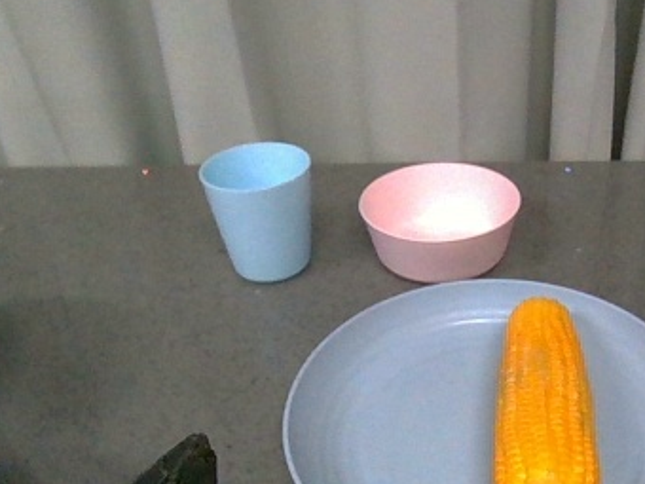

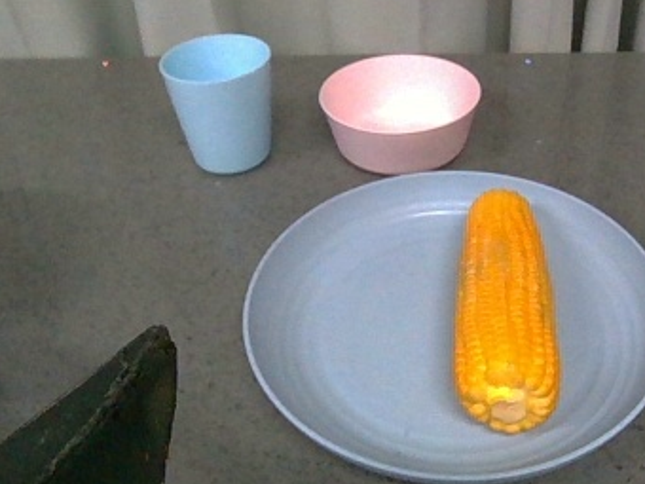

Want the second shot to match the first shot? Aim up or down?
up
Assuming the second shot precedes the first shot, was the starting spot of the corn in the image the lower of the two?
no
